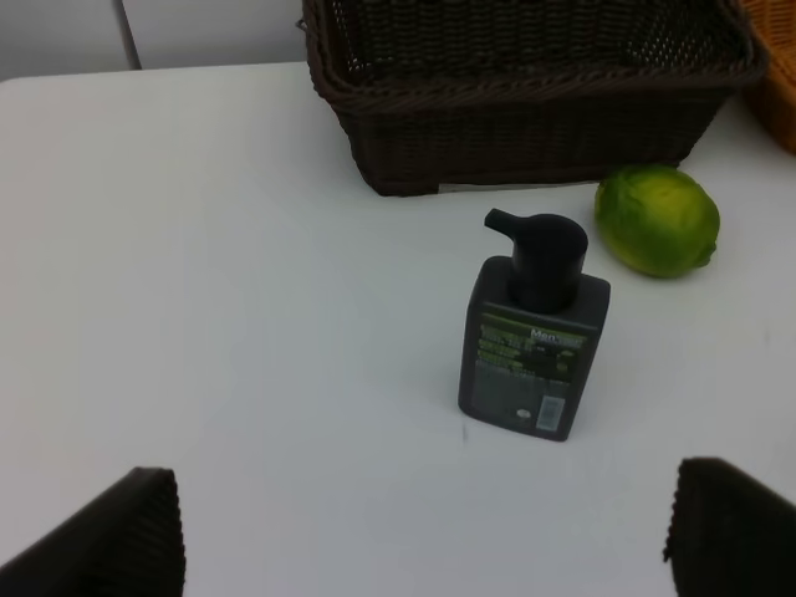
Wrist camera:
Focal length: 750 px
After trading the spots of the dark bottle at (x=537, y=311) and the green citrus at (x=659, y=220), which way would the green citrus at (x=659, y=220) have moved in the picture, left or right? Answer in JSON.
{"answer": "left"}
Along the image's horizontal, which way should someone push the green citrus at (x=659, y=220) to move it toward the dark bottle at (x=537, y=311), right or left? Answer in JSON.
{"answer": "left"}
